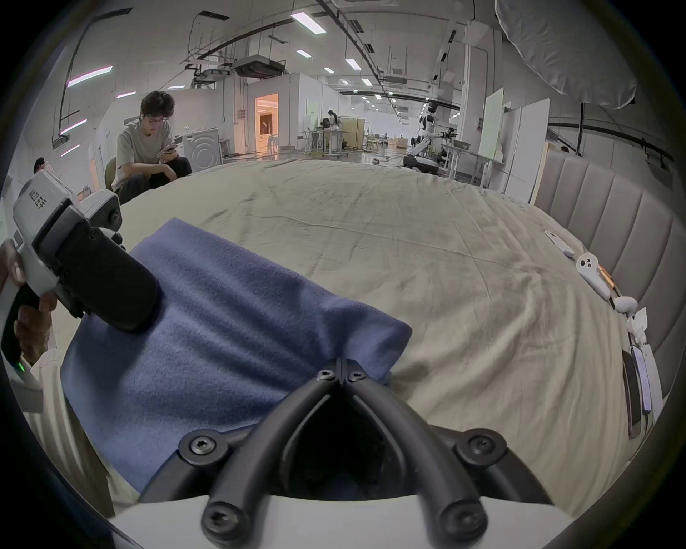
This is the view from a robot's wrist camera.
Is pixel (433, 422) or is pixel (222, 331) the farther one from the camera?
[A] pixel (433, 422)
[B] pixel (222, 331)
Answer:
[B] pixel (222, 331)
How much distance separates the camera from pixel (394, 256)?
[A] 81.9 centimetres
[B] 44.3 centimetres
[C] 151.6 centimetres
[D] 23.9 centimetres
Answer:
[D] 23.9 centimetres
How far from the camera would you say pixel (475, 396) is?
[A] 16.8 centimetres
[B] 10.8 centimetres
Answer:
[B] 10.8 centimetres
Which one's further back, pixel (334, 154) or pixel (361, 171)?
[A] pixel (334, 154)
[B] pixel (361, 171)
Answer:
[A] pixel (334, 154)
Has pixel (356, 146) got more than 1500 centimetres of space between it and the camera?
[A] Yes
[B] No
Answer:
[B] No
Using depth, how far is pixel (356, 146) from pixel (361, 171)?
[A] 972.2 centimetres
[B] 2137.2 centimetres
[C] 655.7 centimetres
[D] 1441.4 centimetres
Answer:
[C] 655.7 centimetres
